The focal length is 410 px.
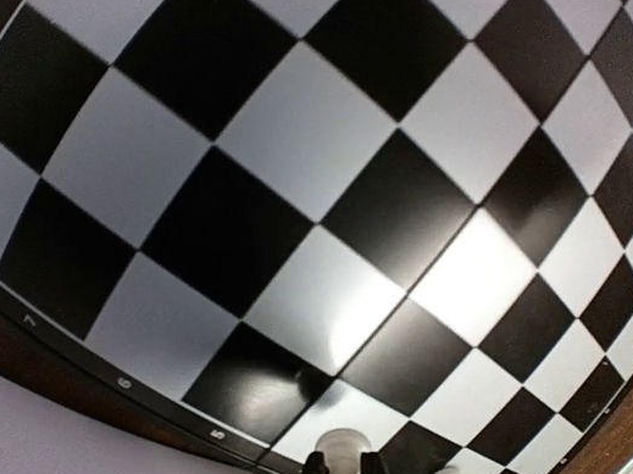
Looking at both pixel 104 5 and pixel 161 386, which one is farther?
pixel 161 386

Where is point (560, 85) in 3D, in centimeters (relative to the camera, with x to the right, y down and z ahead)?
(7.2, -4.6, 10.2)

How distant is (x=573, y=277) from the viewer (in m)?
0.12

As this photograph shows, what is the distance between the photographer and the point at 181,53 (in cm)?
8.5

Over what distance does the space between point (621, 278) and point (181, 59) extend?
0.16 m

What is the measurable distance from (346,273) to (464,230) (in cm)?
3.5

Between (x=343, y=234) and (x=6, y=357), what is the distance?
0.12 meters

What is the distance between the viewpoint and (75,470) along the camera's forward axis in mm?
91

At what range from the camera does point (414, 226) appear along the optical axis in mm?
105

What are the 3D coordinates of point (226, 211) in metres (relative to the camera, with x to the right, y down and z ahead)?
(-0.021, -0.006, 0.096)

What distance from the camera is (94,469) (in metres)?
0.10

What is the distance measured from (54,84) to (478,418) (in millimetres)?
163

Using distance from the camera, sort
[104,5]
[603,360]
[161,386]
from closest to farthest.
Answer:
[104,5], [161,386], [603,360]

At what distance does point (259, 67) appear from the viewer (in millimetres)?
89

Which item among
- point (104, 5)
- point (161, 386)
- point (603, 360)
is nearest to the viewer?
point (104, 5)

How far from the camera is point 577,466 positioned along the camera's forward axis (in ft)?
0.59

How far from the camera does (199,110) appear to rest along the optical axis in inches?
3.50

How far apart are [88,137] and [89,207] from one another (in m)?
0.02

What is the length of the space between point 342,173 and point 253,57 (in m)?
0.04

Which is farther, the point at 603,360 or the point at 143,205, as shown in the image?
the point at 603,360

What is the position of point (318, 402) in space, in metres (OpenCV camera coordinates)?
(0.000, 0.048, 0.114)

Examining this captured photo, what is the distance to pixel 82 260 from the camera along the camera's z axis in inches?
3.62

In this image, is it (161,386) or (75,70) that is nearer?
(75,70)
